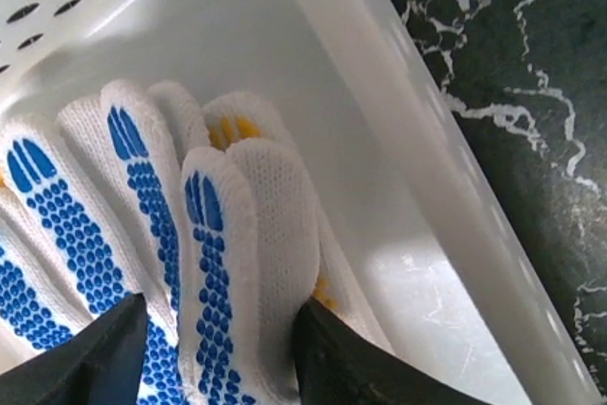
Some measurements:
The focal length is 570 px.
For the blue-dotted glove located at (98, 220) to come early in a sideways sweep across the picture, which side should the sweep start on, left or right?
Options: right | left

left

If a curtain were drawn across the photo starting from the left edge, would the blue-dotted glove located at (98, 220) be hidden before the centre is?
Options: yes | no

yes

